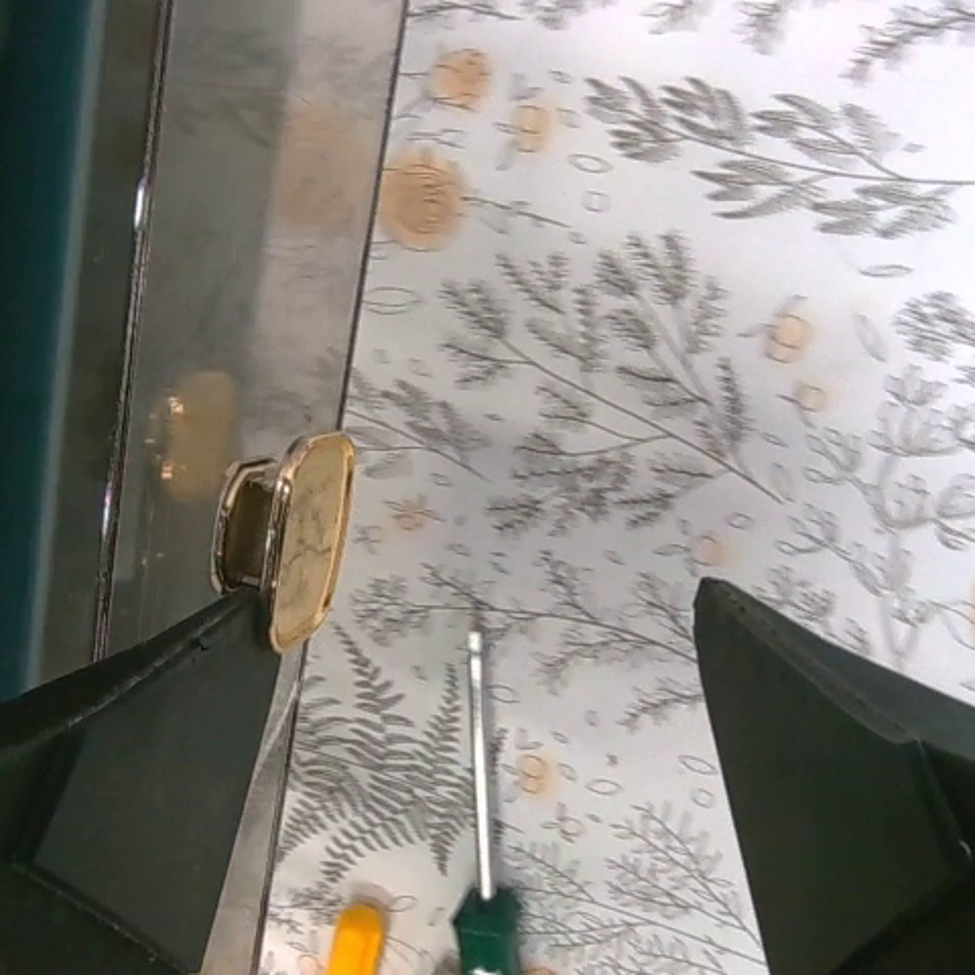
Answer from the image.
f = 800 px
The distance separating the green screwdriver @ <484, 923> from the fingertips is 165mm.
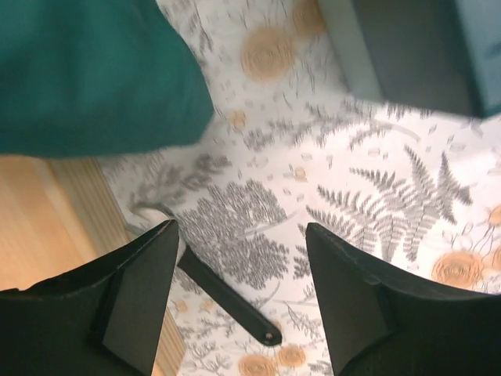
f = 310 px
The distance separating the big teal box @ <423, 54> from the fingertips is 100mm.
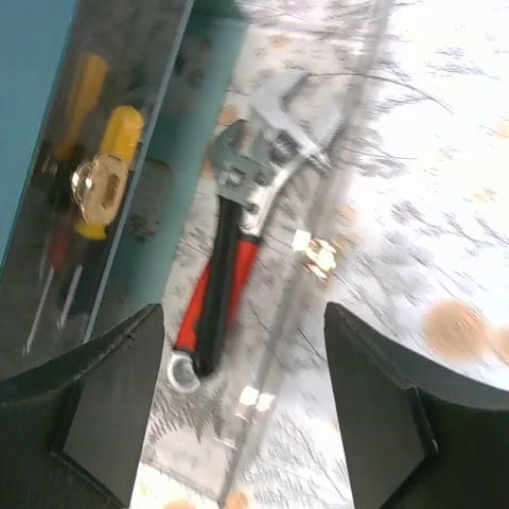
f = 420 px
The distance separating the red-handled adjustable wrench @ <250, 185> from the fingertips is 172mm.
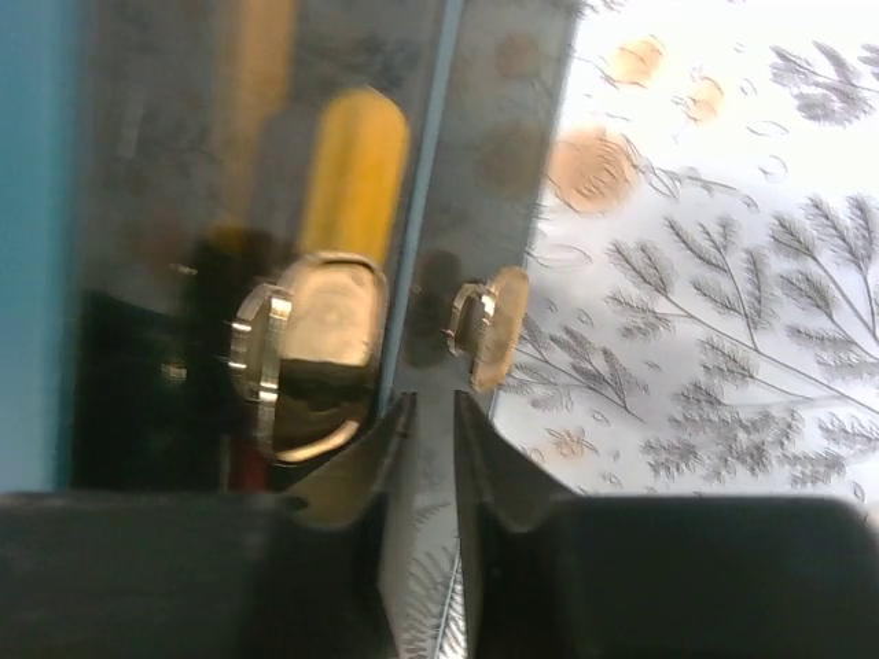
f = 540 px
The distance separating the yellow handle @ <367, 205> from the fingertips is 56mm.
